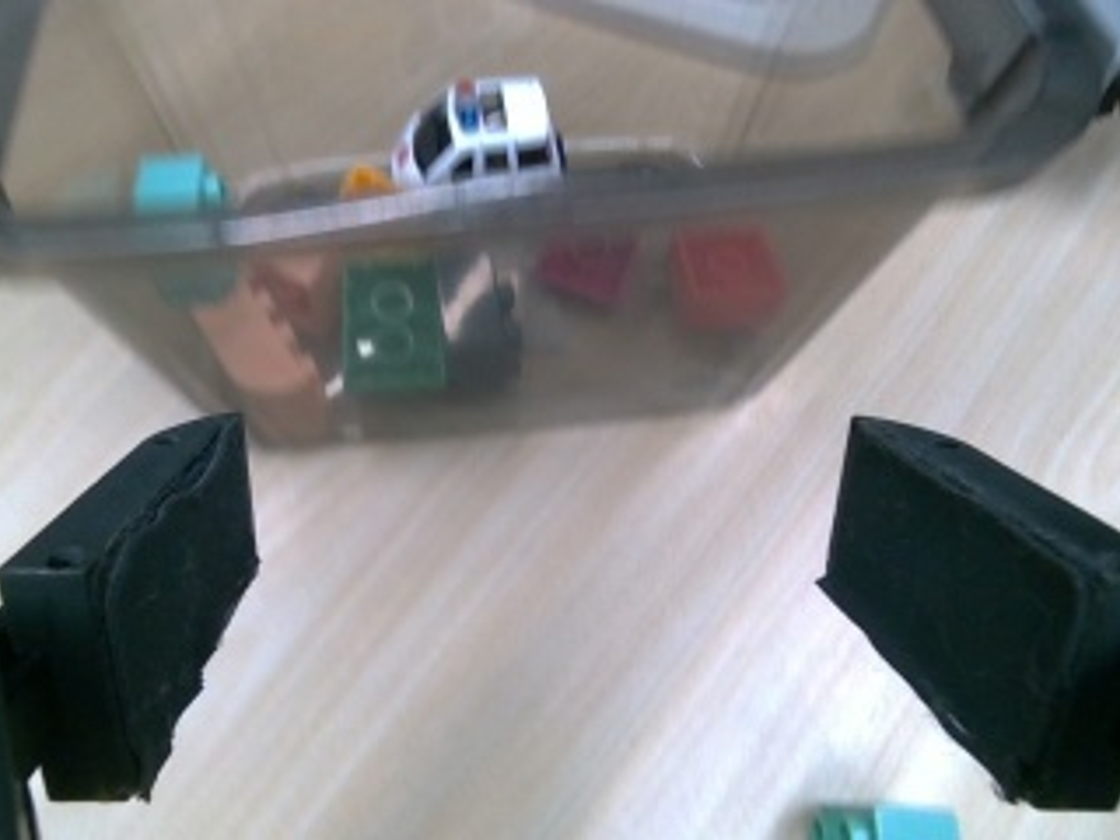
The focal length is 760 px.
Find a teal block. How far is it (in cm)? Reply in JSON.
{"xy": [390, 288], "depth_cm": 16.6}
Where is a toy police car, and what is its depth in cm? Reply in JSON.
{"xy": [484, 134], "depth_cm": 26.2}
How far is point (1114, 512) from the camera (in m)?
0.240
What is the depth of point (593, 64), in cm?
33.9
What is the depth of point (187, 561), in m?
0.079
